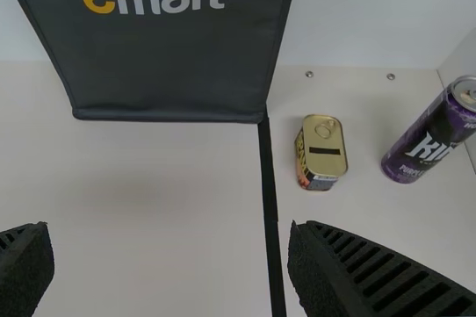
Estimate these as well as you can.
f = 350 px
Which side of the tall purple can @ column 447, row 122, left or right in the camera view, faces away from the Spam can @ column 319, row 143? Right.
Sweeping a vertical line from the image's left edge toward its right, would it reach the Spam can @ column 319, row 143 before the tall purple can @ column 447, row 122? Yes.
